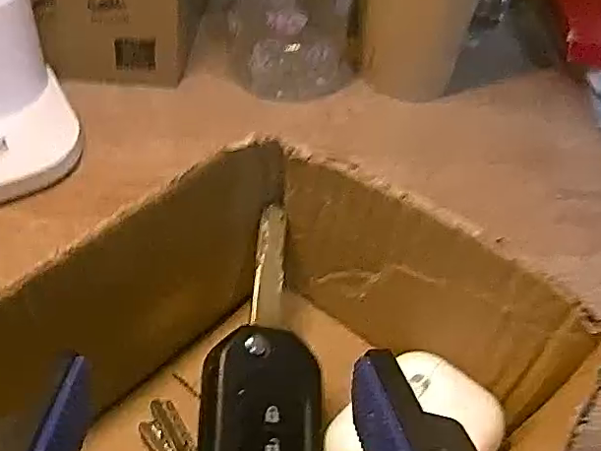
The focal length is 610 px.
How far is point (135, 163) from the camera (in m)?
0.276
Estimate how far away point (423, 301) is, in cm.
17.8
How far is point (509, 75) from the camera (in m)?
0.334
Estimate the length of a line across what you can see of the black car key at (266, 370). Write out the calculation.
Actual size ≈ 3.3 cm
Endpoints: (203, 373), (319, 369)
Size in the image = √((319 − 203)² + (373 − 369)²) = 116 px
